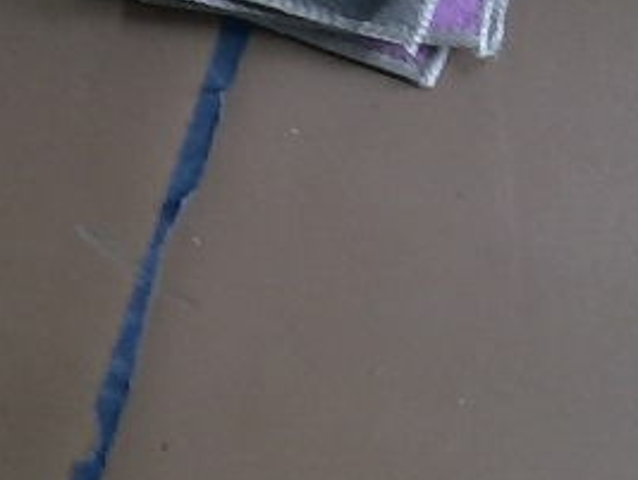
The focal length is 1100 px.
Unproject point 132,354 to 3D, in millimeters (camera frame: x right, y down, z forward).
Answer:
(-62, 38, 360)

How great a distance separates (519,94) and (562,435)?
0.378ft

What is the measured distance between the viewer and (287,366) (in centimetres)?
36.7

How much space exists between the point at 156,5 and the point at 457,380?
160 millimetres

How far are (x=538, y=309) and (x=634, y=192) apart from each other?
0.166 ft

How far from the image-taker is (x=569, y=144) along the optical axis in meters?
0.384

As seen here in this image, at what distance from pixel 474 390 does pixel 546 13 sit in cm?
12.8

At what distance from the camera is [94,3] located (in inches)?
14.36

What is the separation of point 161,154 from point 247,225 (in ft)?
0.122

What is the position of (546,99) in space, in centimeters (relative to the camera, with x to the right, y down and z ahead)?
(7.5, -4.7, 38.4)

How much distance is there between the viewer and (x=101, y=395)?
1.175ft

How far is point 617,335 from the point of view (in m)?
0.383

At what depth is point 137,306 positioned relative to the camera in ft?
1.185

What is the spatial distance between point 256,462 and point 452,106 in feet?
0.445

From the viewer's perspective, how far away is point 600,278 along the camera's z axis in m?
0.383

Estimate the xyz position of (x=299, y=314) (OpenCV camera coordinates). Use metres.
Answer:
(-0.006, 0.025, 0.369)

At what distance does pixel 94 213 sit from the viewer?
1.185 feet

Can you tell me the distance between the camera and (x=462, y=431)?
374 millimetres
